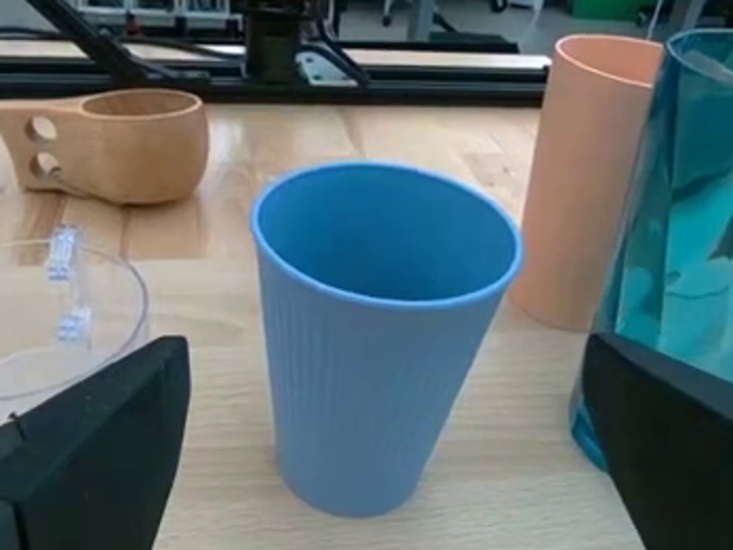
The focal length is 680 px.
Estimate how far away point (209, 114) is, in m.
0.649
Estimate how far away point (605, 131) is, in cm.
28.9
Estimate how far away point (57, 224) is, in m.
0.467
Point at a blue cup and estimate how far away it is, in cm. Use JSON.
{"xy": [388, 245], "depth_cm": 24.9}
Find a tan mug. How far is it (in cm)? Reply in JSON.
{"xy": [112, 146], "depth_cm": 45.9}
